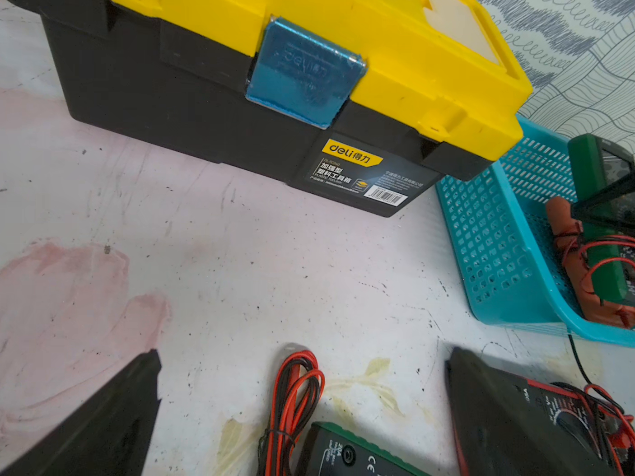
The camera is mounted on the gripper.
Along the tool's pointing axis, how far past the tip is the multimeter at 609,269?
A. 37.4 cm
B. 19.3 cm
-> B.
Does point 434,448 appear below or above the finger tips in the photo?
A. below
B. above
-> A.
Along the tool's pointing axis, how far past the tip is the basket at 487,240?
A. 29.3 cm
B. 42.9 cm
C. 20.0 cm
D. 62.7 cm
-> C.
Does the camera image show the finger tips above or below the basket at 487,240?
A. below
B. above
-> A.
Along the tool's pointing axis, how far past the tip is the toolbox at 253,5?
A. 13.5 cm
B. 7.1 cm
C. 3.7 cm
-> A.
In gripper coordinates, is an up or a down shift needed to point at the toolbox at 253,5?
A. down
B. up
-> B.
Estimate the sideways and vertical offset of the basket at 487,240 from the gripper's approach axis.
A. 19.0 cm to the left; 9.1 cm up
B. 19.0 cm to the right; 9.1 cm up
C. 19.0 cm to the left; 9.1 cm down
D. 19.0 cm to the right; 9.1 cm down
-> D.
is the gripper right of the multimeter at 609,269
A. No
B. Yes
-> A.
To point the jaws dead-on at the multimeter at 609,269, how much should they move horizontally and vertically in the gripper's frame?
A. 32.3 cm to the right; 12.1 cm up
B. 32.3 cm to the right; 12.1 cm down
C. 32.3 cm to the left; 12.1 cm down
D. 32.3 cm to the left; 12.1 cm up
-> B.
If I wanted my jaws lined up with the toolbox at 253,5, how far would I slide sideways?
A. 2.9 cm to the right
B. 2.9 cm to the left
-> B.
